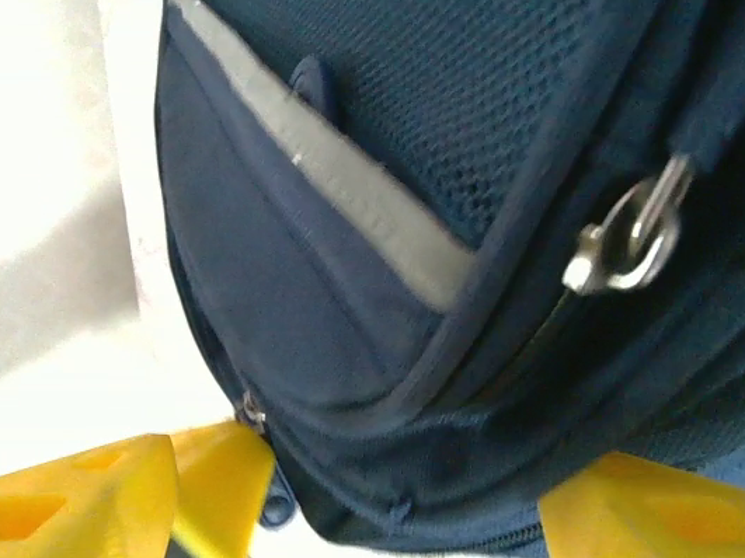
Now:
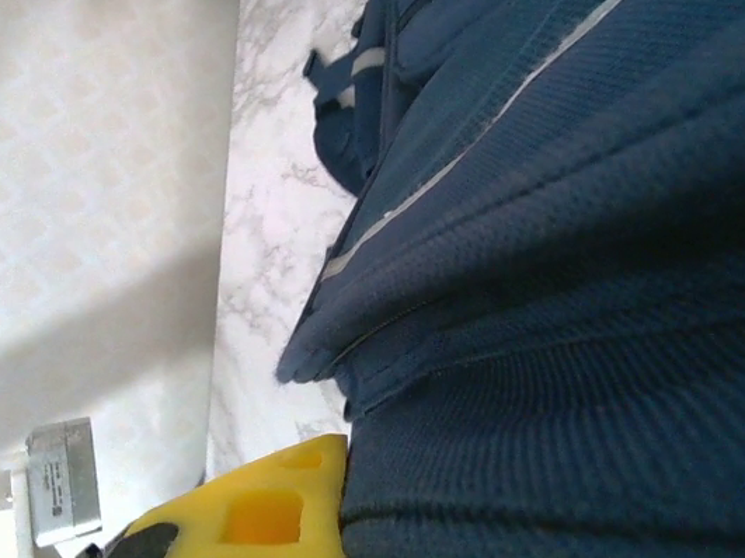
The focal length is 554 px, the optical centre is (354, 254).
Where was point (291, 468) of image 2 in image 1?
on the gripper
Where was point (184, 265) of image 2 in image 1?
[89, 217]
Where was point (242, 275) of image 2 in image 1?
[147, 211]
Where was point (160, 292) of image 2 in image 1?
[66, 251]
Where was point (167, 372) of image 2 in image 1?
[93, 339]
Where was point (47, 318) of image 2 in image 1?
out of view
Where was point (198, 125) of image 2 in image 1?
[74, 51]
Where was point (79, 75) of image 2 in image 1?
out of view
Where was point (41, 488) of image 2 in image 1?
out of view
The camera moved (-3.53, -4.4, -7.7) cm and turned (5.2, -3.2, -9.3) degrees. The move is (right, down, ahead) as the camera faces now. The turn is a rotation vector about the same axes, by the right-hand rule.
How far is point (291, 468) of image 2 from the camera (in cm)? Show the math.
Match in image 1: it moves with the camera, so can't triangulate
Depth by eye ~ 7.8 cm
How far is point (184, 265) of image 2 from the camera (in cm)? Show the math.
Match in image 1: (89, 217)
Lens distortion: small
With the camera's turn undone = (89, 217) rotated by (-5.2, 3.2, 9.3) degrees = (132, 229)
Shift in x = 132 - 184 = -52 px
Pixels from centre = 132 - 354 = -222 px
Depth = (focal length * move right - pixels from centre * move ahead) / shift = (554 * (-3.53) - (-222) * (-7.7)) / (-52) = (-1955.62 - 1709.4) / (-52) = -3665.02 / (-52) = 70.5 cm
